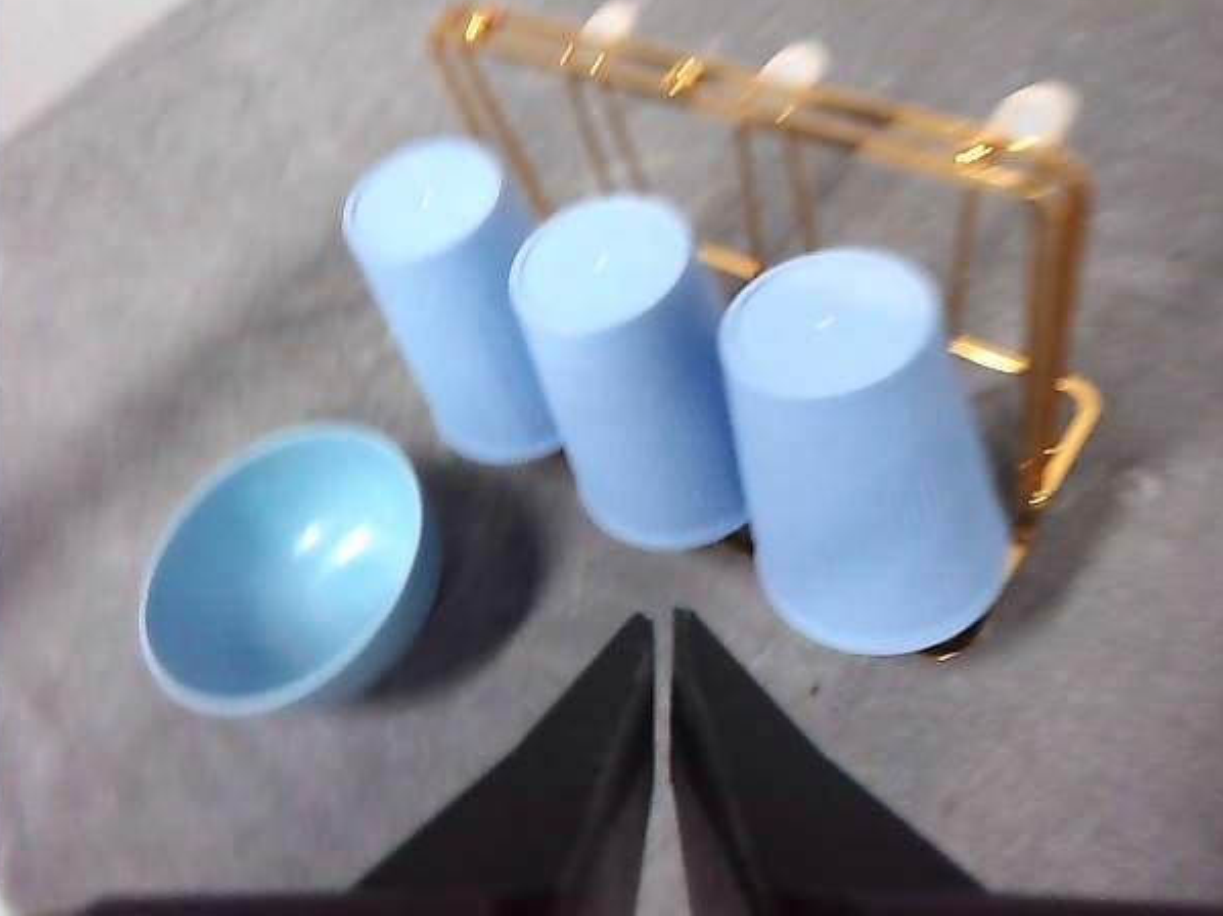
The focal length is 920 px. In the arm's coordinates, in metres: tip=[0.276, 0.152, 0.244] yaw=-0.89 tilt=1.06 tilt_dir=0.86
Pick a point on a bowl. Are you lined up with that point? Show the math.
Bowl: pixel (285, 571)
Going straight down, the gripper lands: below the picture
Error right in the picture ≈ -0.228 m
Error up in the picture ≈ 0.143 m
Picture right, in the arm's axes = (cos(yaw), sin(yaw)) = (cos(-0.89), sin(-0.89)) = (0.629, -0.777)
Picture up, in the arm's axes = (-sin(yaw), cos(yaw)) = (0.777, 0.629)
Move = error right × picture right + error up × picture up = -0.228 × (0.629, -0.777) + 0.143 × (0.777, 0.629) = (-0.032, 0.267) m
New position = tip + move = (0.276, 0.152) + (-0.032, 0.267) = (0.244, 0.419) m
Length of the move = √((-0.032)² + 0.267²) = 0.269 m
Lined up (within 0.02 m)? 0.269 ≥ 0.02, so no
